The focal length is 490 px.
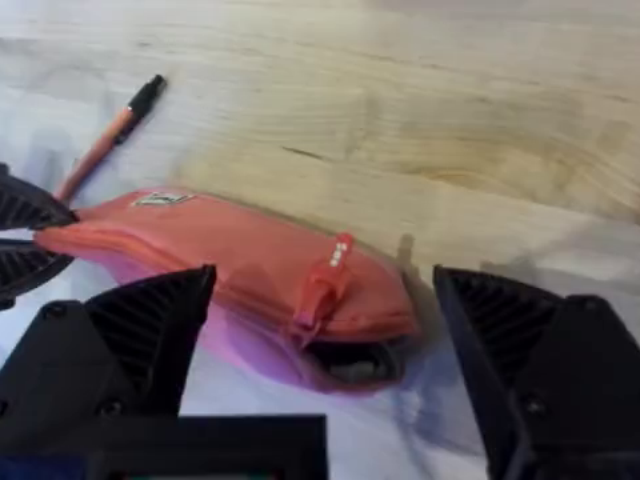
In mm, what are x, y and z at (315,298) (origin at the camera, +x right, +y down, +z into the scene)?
(-2, 24, 205)

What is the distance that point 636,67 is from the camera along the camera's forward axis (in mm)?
231

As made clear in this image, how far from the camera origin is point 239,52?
33.9 centimetres

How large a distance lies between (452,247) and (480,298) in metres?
0.115

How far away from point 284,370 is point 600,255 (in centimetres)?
15.9

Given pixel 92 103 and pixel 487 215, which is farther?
pixel 92 103

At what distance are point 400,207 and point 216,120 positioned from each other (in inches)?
5.96

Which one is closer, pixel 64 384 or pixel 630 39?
pixel 64 384

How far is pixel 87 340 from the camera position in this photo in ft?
0.423

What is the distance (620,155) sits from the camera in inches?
9.11

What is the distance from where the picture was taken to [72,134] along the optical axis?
415mm

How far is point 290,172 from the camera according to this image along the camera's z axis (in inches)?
12.36

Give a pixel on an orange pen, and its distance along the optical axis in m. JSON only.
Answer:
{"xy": [108, 134], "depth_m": 0.382}

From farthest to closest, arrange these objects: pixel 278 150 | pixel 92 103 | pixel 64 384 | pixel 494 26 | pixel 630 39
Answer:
pixel 92 103 > pixel 278 150 > pixel 494 26 > pixel 630 39 > pixel 64 384

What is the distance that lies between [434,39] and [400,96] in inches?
1.43

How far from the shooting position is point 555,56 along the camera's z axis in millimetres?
247

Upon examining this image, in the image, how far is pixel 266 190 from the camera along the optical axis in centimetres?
32.2

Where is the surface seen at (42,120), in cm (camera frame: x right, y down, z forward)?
(-24.9, -10.7, 43.6)
